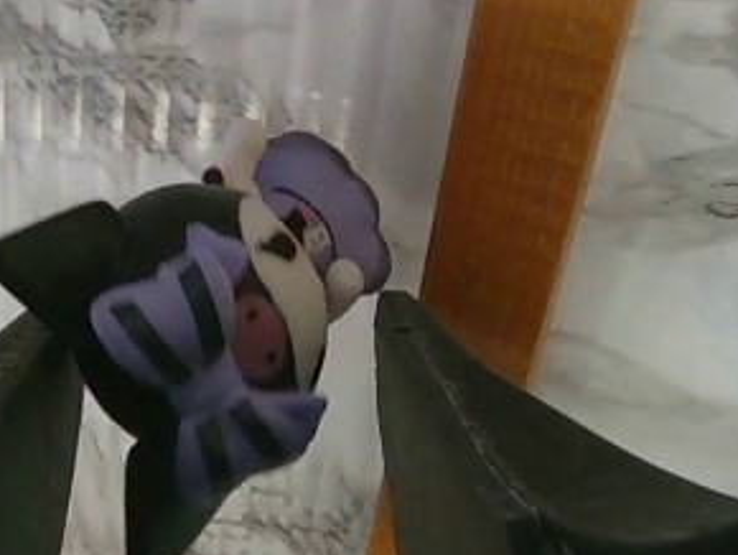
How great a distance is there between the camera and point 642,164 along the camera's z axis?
0.527ft

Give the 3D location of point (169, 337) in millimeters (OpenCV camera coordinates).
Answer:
(-25, 7, 125)

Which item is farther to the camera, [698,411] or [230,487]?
[698,411]

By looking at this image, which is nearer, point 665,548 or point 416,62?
point 665,548

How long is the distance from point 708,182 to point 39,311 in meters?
0.101

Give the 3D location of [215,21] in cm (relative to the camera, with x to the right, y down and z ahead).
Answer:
(-2.9, -4.7, 18.0)

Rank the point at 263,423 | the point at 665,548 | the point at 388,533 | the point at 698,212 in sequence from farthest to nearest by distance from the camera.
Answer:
the point at 388,533 → the point at 698,212 → the point at 263,423 → the point at 665,548

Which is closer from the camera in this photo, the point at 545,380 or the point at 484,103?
the point at 484,103

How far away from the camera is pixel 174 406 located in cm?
12.8

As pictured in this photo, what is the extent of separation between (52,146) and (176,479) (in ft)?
0.345

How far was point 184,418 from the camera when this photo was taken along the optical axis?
0.422 ft

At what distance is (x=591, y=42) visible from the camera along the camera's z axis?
0.132 m

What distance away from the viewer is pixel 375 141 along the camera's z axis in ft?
0.583

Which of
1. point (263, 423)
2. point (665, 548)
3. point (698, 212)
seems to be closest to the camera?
point (665, 548)

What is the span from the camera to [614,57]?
13.2 centimetres

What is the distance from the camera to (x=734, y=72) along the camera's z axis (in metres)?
0.149

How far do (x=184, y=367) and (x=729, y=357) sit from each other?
0.091m

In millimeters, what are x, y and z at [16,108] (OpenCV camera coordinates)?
(-77, -37, 210)

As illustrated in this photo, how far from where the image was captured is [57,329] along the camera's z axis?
122mm

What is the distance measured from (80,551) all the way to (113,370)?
6.24 inches

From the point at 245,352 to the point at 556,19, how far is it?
0.196ft

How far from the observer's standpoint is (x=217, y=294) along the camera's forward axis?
129 millimetres
